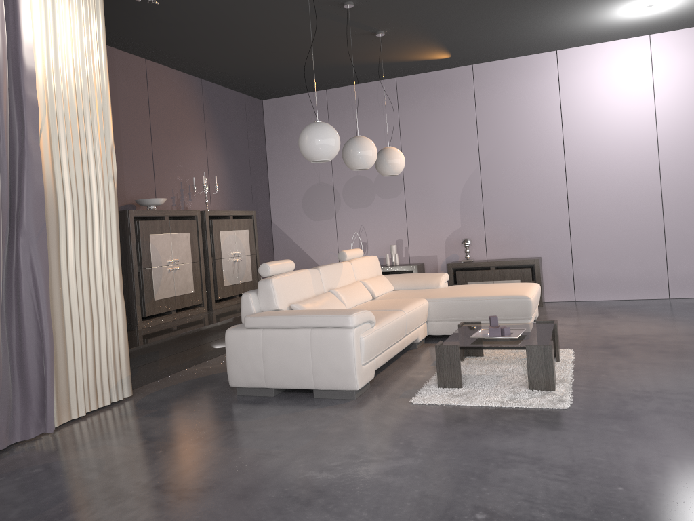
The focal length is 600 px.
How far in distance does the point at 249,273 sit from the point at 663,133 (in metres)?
5.02

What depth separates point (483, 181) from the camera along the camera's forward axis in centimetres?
751

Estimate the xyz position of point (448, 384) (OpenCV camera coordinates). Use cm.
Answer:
(64, 96, 375)

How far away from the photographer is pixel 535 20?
5.99 m

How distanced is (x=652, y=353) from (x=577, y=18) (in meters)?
3.49

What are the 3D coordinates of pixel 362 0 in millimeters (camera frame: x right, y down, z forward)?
(137, -1973, 5145)

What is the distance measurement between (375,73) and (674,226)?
12.9 feet

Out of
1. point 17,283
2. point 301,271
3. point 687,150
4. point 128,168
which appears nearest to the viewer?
point 17,283

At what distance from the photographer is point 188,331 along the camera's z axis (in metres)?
5.05

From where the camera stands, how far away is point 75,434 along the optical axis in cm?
342

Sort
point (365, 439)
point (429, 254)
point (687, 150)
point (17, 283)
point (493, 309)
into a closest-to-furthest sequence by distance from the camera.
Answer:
point (365, 439) < point (17, 283) < point (493, 309) < point (687, 150) < point (429, 254)

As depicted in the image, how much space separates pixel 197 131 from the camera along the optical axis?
279 inches

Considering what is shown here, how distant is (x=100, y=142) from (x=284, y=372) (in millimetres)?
1976

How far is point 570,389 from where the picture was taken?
3.54 meters

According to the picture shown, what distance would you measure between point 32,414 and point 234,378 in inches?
47.0

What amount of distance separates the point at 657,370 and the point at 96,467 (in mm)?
3354

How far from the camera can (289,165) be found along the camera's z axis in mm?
8488

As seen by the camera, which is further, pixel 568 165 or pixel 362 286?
pixel 568 165

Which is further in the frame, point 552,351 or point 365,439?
point 552,351

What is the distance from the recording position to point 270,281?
4.17 meters

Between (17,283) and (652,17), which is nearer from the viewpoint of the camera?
(17,283)

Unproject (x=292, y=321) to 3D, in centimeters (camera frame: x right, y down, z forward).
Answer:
(-35, 58, 381)

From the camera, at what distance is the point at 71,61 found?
386 cm
